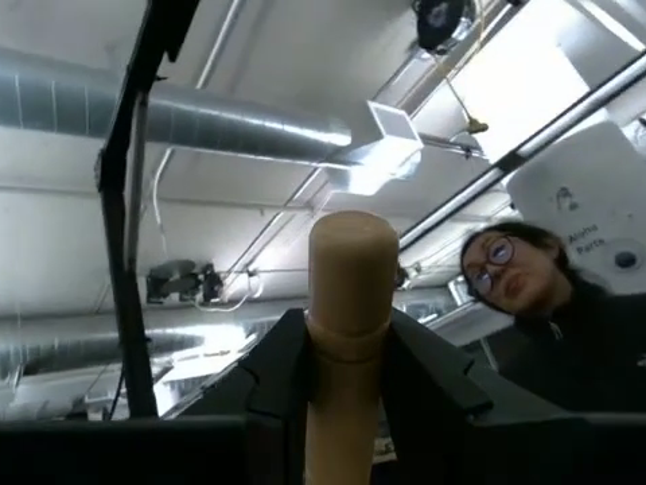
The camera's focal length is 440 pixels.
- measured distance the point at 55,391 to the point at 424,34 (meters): 4.21
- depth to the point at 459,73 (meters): 2.73
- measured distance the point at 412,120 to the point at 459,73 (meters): 0.40
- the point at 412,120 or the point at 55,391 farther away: point at 55,391
